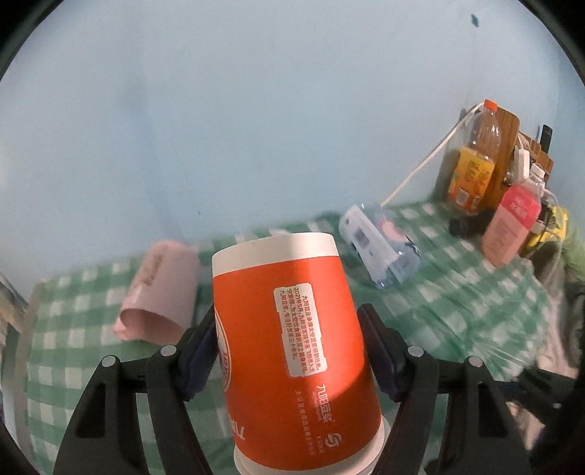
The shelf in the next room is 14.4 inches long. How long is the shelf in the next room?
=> 14.4 inches
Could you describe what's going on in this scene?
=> Two dark gripper fingers hold an orange-red container with a white rim above a green and white checked surface. A pale pink cup-like object lies to the left, and a whitish object with a thin stick-like line near it is further back. Bottles and wooden pieces are grouped at the right, and a plain pale blue-grey wall is behind.
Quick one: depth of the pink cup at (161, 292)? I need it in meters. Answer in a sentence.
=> The distance from the camera to the pink cup at (161, 292) comes out to 0.174 meters.
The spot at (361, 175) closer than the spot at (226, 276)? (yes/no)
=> no
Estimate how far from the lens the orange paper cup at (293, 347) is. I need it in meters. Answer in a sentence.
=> The orange paper cup at (293, 347) has a depth from the camera of 0.070 meters.
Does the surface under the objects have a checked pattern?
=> Yes, it has a checked pattern.
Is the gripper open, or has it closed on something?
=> Closed around an object
